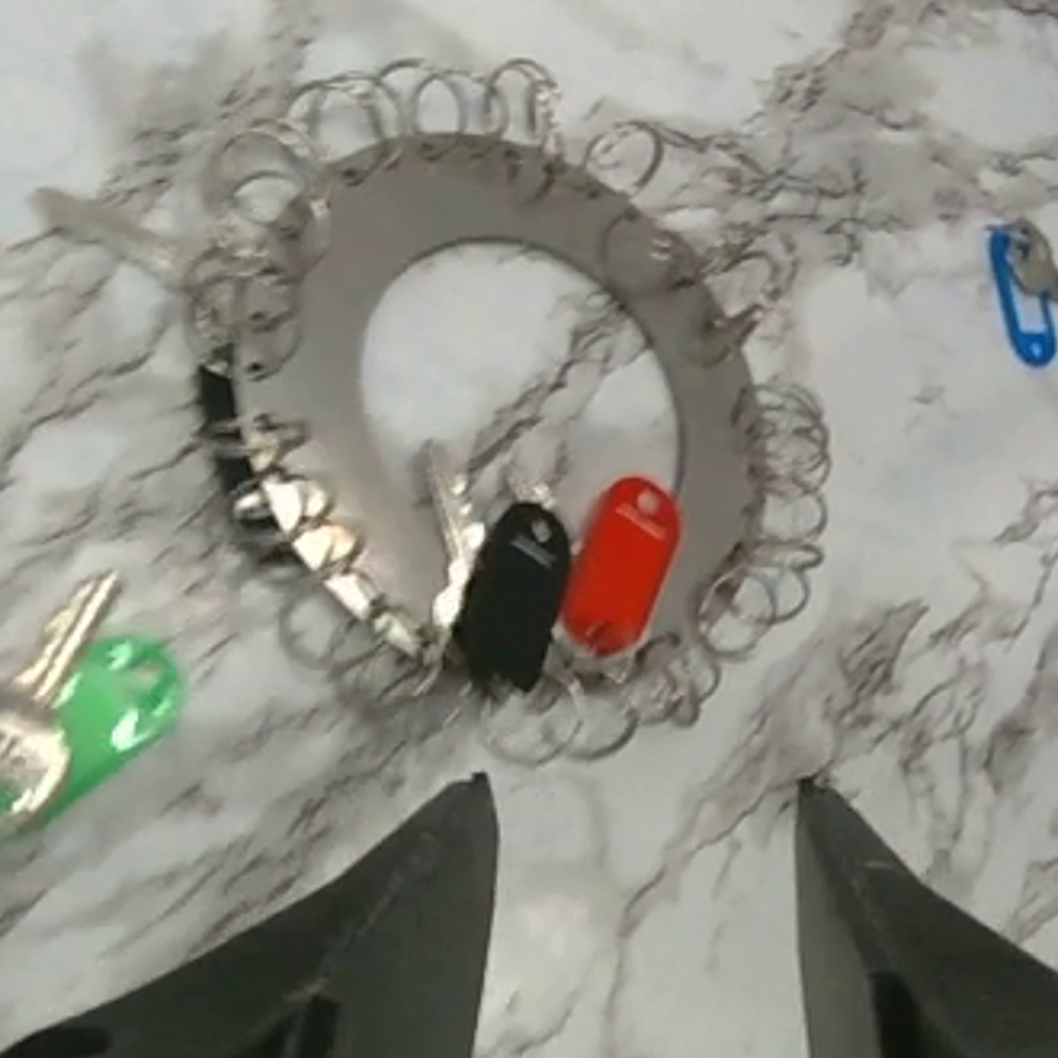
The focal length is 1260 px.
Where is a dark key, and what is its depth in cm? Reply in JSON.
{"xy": [520, 565], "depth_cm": 28.3}
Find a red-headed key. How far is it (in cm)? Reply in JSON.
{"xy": [636, 530], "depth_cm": 30.4}
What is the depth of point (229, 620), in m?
0.258
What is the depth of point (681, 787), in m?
0.311
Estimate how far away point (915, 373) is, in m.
0.384
